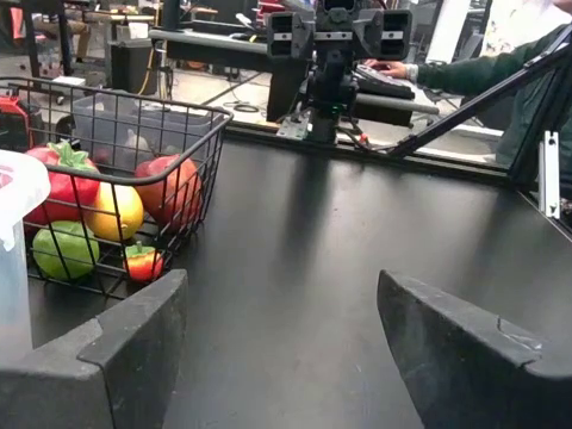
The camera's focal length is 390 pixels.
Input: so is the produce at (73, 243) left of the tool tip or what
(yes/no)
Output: yes
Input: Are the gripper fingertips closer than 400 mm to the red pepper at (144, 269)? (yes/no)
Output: yes
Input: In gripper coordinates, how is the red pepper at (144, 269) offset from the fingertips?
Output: left: 4.0 in, down: 3.9 in, forward: 7.9 in
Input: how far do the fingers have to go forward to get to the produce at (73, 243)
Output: around 7.4 in
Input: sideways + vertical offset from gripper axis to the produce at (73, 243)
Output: left: 6.0 in, down: 2.7 in
